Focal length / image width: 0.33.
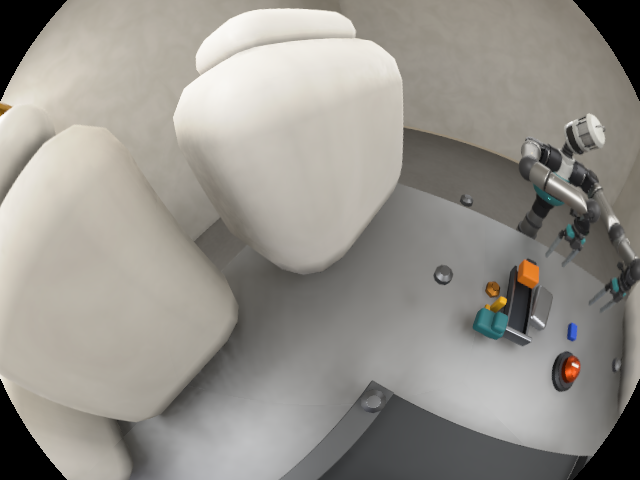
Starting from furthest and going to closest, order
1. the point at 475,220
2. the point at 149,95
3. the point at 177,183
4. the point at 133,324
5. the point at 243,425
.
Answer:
the point at 177,183, the point at 149,95, the point at 475,220, the point at 243,425, the point at 133,324

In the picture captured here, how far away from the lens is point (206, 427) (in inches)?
17.48

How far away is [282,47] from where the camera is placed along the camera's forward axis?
282 millimetres

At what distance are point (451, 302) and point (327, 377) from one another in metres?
0.484

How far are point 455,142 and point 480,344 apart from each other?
3692 millimetres

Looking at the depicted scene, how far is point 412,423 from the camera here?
0.325 metres

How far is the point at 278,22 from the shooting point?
0.912 ft

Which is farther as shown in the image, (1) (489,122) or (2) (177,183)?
(1) (489,122)

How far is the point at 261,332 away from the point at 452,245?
32.34 inches

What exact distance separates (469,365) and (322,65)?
2.894ft

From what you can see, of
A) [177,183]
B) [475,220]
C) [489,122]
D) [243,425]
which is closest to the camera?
[243,425]

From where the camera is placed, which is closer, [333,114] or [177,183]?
[333,114]

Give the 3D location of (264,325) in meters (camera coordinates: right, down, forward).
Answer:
(-0.199, 0.306, 0.693)

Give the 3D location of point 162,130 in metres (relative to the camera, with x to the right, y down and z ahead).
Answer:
(-1.623, -1.128, 1.526)

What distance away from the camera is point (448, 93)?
2.508 m

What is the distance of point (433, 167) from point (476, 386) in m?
2.750

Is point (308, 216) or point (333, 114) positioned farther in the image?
point (308, 216)

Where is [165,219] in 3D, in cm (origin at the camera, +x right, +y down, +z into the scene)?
(-34.5, -4.6, 37.9)

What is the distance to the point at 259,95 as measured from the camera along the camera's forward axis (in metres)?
0.281

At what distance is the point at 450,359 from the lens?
49.1 cm

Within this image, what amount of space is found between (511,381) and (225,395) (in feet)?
3.165

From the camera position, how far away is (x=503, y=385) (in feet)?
1.206

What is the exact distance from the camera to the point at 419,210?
91.3cm
